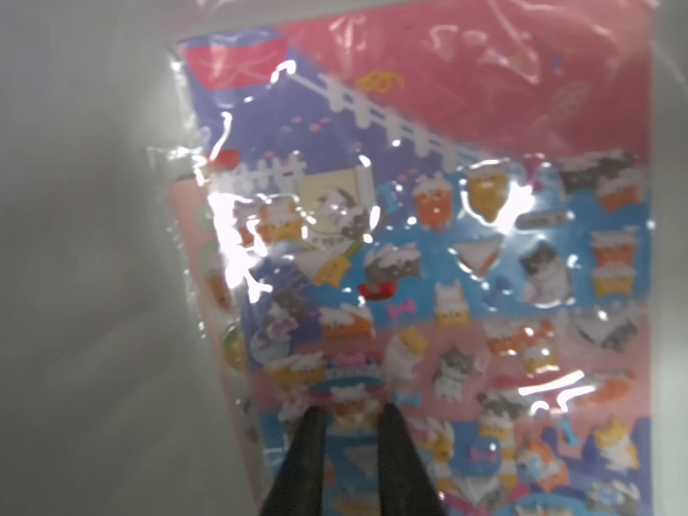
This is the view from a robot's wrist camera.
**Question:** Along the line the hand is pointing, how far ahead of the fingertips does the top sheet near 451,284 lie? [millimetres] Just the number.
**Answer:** 12

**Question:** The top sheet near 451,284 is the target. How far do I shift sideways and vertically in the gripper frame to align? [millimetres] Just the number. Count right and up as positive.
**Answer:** [25, 32]

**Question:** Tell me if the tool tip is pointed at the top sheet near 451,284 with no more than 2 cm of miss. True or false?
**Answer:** false

